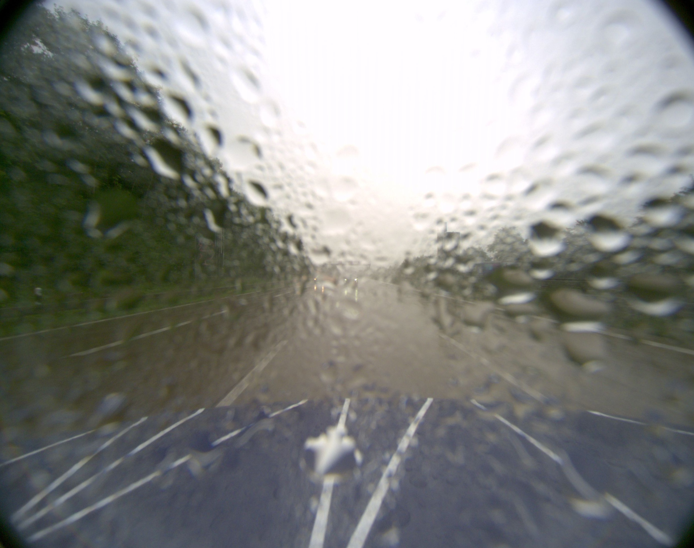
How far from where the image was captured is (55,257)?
41.6 ft

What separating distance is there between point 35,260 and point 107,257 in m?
3.22

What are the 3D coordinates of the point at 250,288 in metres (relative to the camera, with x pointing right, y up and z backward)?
(-10.44, -1.28, -25.97)

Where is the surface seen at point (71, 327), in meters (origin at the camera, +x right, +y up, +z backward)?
(-9.74, -1.79, -8.57)

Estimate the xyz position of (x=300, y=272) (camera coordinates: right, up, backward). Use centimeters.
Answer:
(-1390, 129, -7066)

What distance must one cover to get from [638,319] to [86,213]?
31515 mm

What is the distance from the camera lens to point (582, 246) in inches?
1277

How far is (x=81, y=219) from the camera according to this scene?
16.3m

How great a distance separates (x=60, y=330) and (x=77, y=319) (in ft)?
5.09

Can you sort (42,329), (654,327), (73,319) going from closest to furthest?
1. (654,327)
2. (42,329)
3. (73,319)

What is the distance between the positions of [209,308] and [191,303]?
3.00m

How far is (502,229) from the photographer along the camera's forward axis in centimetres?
5315

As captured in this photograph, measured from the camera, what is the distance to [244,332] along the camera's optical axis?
24.2ft

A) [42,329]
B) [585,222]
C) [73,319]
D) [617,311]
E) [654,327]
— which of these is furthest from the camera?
[585,222]

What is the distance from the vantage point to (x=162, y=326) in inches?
345

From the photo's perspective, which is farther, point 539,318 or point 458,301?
point 458,301

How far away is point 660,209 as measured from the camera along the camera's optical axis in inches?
978

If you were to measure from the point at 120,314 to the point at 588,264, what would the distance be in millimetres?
47928

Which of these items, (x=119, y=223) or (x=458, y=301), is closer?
(x=458, y=301)

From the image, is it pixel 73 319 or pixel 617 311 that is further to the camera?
pixel 73 319

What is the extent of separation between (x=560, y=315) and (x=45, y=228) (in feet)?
74.1

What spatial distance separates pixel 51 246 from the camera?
497 inches

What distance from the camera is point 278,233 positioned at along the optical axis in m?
61.3
